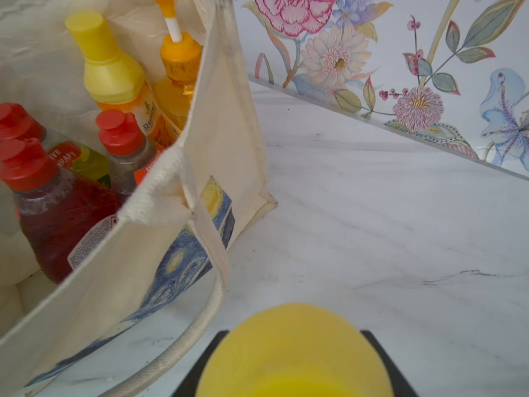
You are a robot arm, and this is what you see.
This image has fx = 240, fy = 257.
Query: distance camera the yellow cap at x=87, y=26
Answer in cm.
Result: 18.7 centimetres
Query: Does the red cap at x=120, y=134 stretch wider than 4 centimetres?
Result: no
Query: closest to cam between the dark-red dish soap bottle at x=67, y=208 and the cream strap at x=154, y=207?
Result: the cream strap
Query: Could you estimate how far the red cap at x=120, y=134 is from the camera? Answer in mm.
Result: 193 millimetres
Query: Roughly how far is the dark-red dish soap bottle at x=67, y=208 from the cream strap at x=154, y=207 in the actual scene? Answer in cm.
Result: 15.5 centimetres
